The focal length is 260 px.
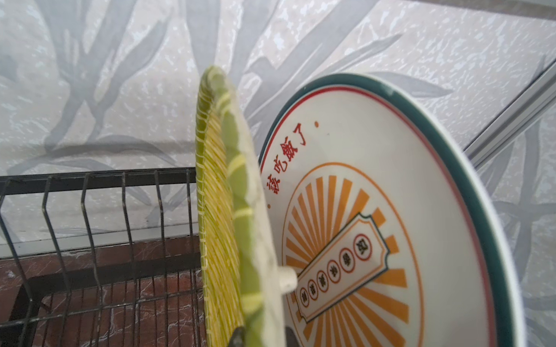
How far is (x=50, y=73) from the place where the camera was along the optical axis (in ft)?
0.78

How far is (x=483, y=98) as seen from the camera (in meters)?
0.45

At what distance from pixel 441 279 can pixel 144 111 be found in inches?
12.33

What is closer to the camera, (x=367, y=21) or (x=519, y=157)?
(x=367, y=21)

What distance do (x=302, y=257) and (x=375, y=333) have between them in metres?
0.06

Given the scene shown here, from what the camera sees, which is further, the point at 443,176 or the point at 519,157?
the point at 519,157

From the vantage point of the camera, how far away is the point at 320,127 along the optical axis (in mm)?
144

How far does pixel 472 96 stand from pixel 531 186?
0.618ft

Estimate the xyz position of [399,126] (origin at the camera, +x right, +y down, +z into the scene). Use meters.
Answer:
(0.041, -0.014, 0.091)

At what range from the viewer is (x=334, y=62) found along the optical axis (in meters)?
0.32

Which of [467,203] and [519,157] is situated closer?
[467,203]

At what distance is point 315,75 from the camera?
0.33 m

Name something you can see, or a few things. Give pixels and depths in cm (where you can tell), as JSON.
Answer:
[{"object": "yellow striped plate", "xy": [220, 238]}, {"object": "sunburst plate", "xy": [378, 278], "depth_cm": 10.8}]

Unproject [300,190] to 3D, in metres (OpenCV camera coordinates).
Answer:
(0.014, 0.011, 0.170)

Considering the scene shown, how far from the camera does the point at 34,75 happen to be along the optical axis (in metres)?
0.23

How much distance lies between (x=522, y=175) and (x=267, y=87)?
482 millimetres

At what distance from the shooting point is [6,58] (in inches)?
8.63

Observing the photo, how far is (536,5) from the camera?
344mm
